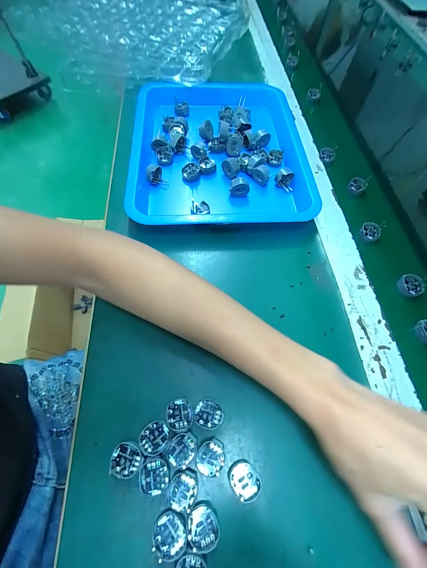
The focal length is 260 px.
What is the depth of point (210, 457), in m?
0.226
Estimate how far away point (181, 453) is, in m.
0.227
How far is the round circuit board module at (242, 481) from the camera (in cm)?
22.1
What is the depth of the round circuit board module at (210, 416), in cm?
24.3
